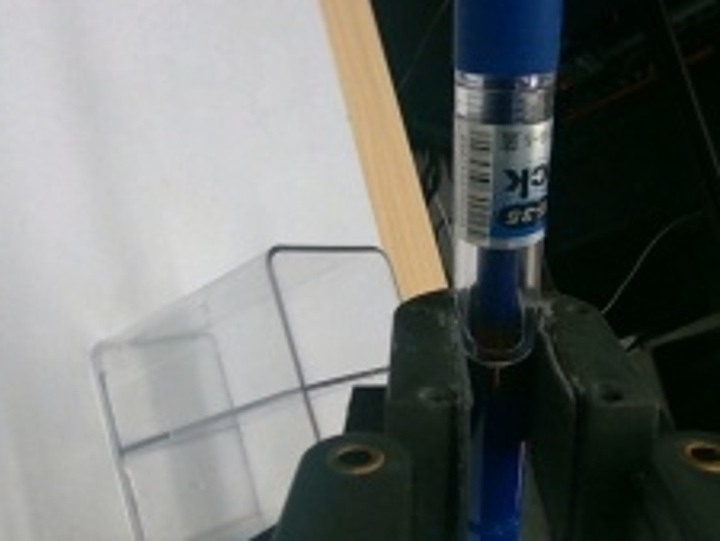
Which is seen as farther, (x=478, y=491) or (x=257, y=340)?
(x=257, y=340)

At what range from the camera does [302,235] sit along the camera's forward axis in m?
0.378

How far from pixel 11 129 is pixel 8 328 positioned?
0.077 m

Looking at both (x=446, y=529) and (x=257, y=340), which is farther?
(x=257, y=340)

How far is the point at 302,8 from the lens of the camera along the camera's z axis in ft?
1.478

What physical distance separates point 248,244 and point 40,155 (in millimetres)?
99

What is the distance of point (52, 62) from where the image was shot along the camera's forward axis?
0.977ft

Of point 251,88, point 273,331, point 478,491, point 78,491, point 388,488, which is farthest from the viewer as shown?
point 251,88

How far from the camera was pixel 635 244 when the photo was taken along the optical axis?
5.378ft

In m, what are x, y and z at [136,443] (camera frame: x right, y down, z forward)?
(-0.079, 0.062, 0.253)

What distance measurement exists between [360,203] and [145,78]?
142 mm

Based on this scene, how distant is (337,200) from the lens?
1.345ft

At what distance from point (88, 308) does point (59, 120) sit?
0.257 ft

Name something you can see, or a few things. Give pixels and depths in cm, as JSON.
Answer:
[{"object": "blue pen", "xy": [504, 168], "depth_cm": 8.3}, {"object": "box", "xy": [219, 392], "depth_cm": 22.4}]

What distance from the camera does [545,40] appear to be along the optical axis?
7.8cm

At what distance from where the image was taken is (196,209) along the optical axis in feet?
1.073

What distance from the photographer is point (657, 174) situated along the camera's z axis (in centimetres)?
161.9

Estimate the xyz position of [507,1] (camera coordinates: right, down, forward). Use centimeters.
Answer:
(1.6, -2.9, 7.6)
